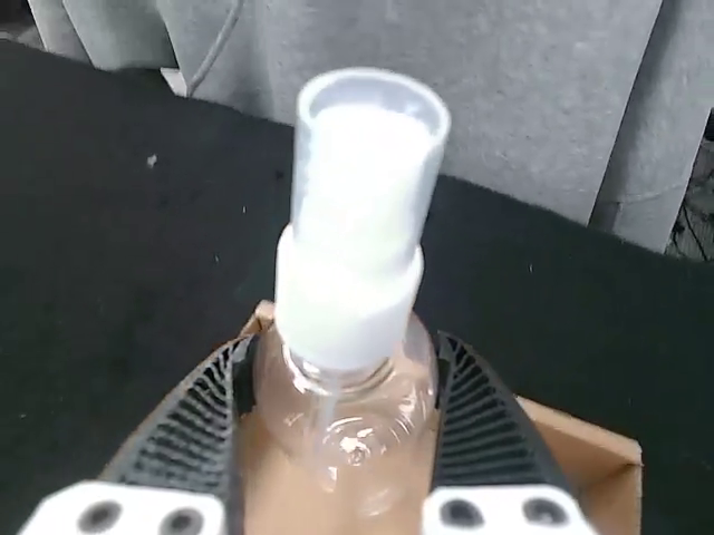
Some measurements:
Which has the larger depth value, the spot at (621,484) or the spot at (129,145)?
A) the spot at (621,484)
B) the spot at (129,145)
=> B
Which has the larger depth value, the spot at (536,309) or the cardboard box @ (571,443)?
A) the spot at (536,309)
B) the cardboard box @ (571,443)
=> A
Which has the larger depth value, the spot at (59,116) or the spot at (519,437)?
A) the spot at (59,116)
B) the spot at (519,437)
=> A
